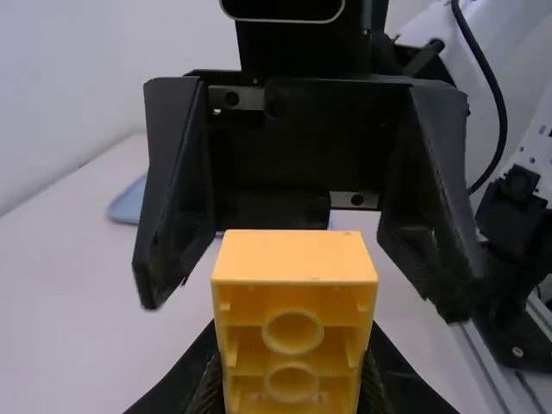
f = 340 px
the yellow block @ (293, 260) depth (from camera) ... 3 in
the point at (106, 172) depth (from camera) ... 27 in
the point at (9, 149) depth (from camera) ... 21 in
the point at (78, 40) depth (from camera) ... 26 in
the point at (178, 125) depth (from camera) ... 4 in
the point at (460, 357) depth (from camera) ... 16 in
